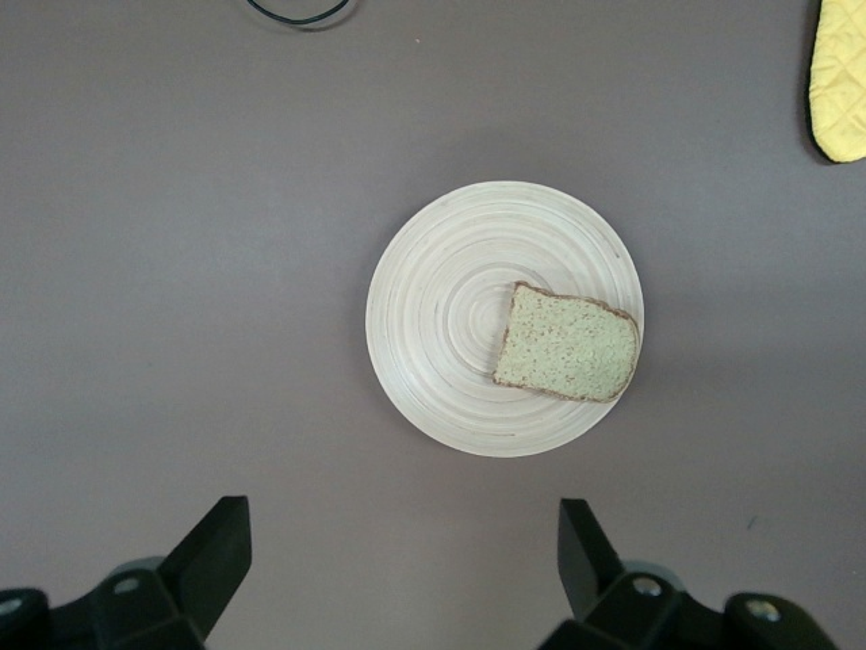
1. Going by the picture, should the bread at (570, 348) be shifted left or right to make it more off-centre?
right
2. If this photo were printed on thin paper and viewed from the back against a light, which side would the bread at (570, 348) be on, left or right?
left
